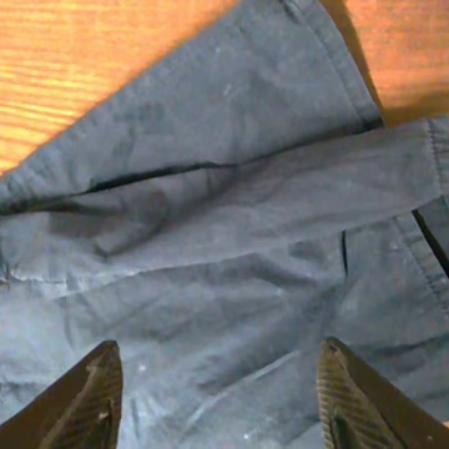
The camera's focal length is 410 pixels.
Question: How far do I need to slide sideways to line up with the clothes @ (x=197, y=225) in inches? Digits only. Use signs: + is right.
Answer: -0.5

Question: Forward distance along the gripper's pointing direction, fingertips to the clothes @ (x=197, y=225) in inches? Digits only.
Answer: 6.1

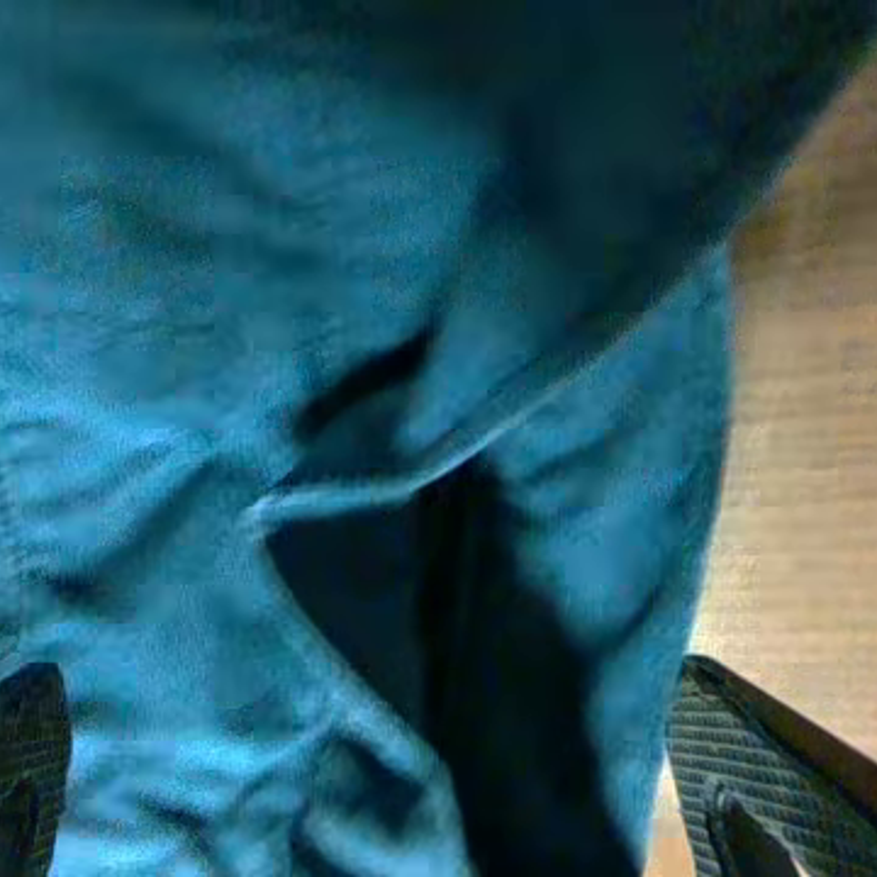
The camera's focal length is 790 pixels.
Question: How far do I need to slide sideways to line up with the bunched fabric @ (x=200, y=417) in inches? Digits only. Use signs: + is right.
Answer: -0.9

Question: Forward distance along the gripper's pointing direction, fingertips to the bunched fabric @ (x=200, y=417) in inches? Digits only.
Answer: 1.3

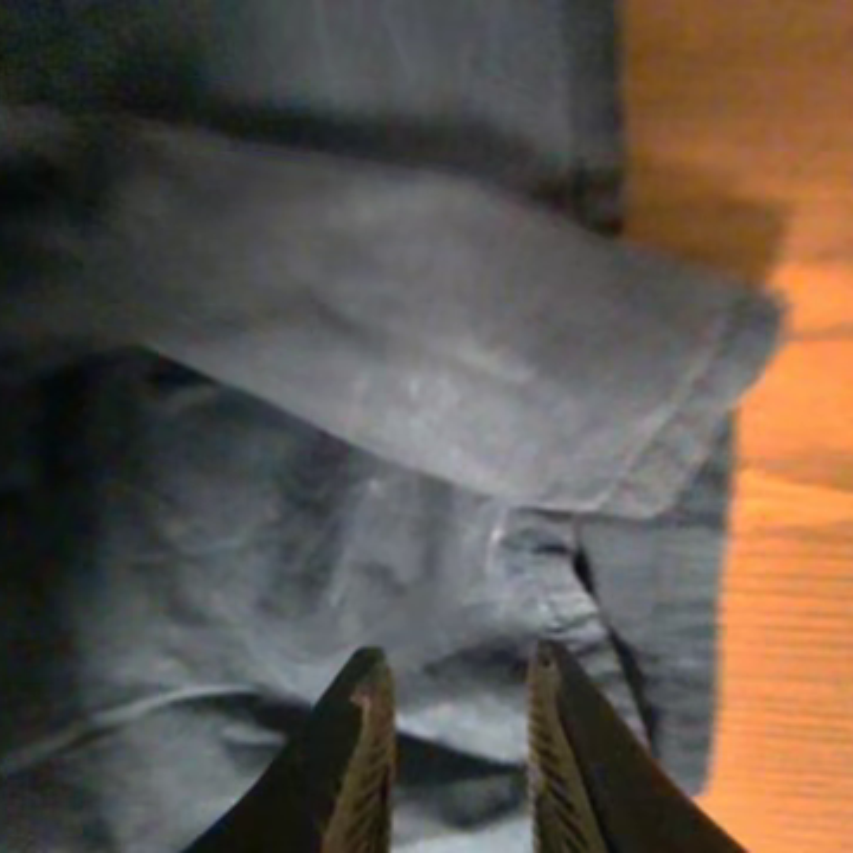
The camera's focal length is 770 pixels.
Question: How far do I need to slide sideways to line up with the stitched hem @ (x=664, y=451) in inches? Digits only. Use signs: + is right.
Answer: 1.9

Question: Forward distance along the gripper's pointing direction, fingertips to the stitched hem @ (x=664, y=451) in inches? Digits only.
Answer: 3.5

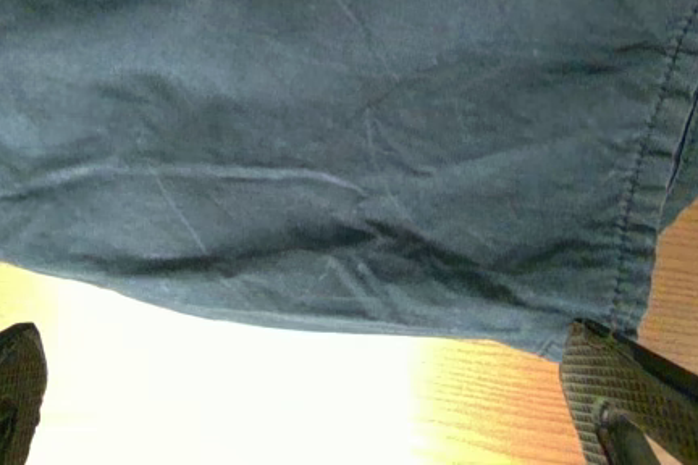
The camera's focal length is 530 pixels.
Question: How far do I need to slide sideways to line up with the stitched hem @ (x=669, y=125) in inches? Digits only. Use signs: + is right.
Answer: 5.3

Question: Forward distance along the gripper's pointing direction, fingertips to the stitched hem @ (x=669, y=125) in inches? Digits only.
Answer: 4.3

